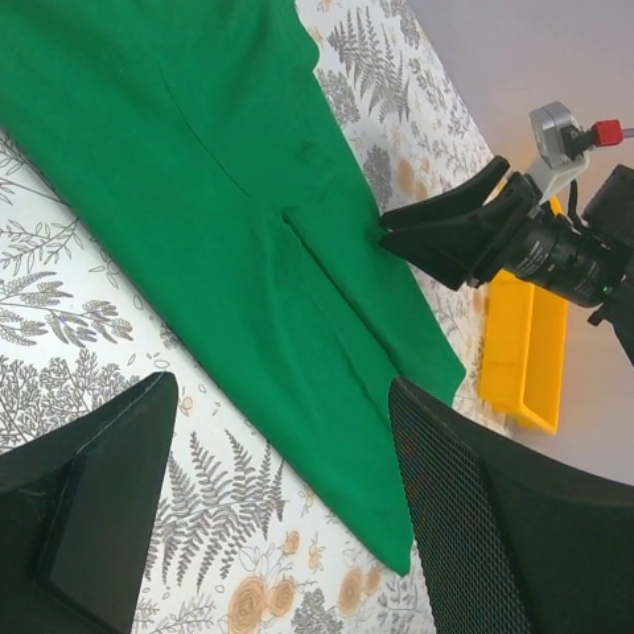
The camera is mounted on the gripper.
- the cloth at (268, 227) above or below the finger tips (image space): above
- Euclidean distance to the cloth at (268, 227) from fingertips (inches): 8.4
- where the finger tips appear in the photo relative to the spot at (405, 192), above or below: below
